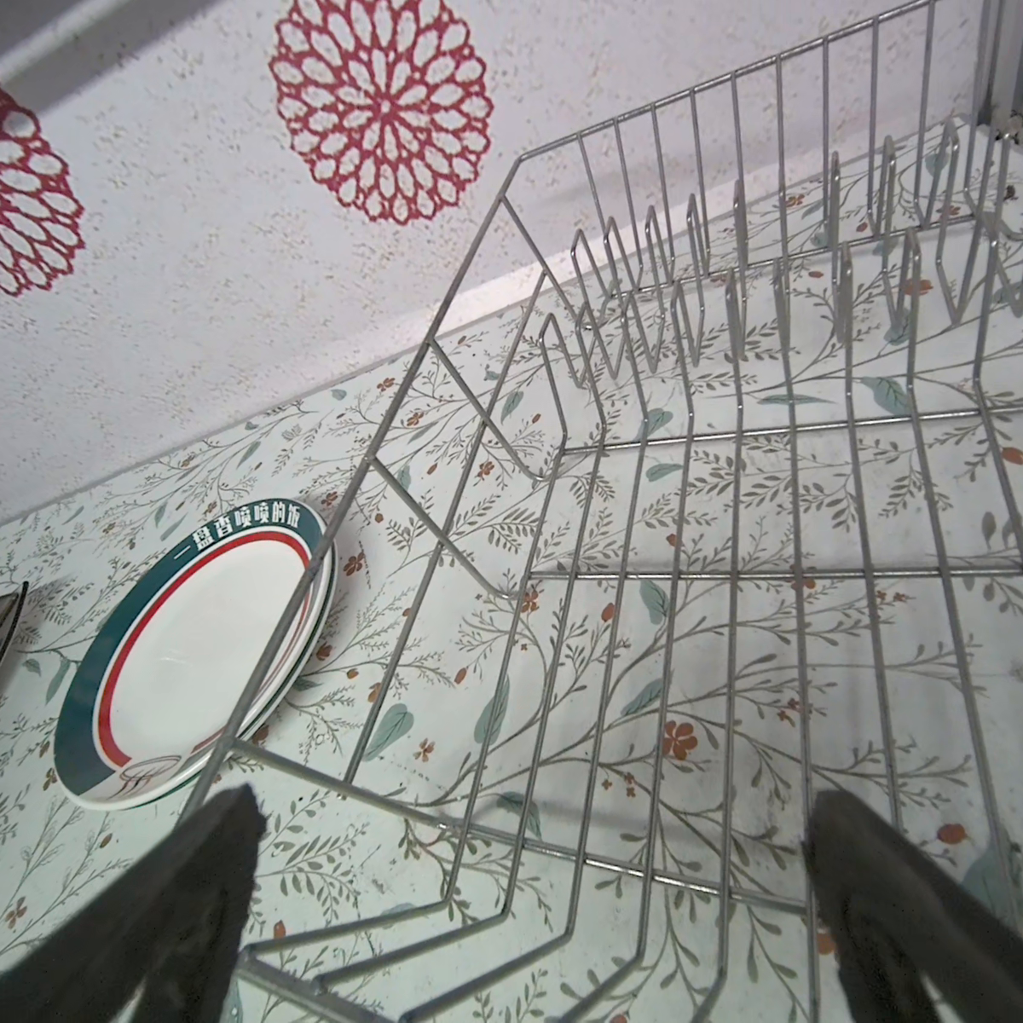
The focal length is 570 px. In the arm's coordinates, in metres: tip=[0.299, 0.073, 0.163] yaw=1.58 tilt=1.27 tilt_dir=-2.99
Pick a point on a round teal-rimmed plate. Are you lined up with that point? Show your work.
Round teal-rimmed plate: at (160, 679)
Going straight down, the gripper lands at: (716, 963)
Gap right in the picture ≈ -0.341 m
Gap up in the picture ≈ 0.163 m
Picture right, in the arm's axes = (cos(yaw), sin(yaw)) = (cos(1.58), sin(1.58)) = (-0.009, 1.000)
Picture up, in the arm's axes = (-sin(yaw), cos(yaw)) = (-1.000, -0.009)
Move = gap right × picture right + gap up × picture up = -0.341 × (-0.009, 1.000) + 0.163 × (-1.000, -0.009) = (-0.160, -0.342) m
New position = tip + move = (0.299, 0.073) + (-0.160, -0.342) = (0.139, -0.269) m
Length of the move = √((-0.160)² + (-0.342)²) = 0.378 m
Lined up (within 0.02 m)? 0.378 ≥ 0.02, so no
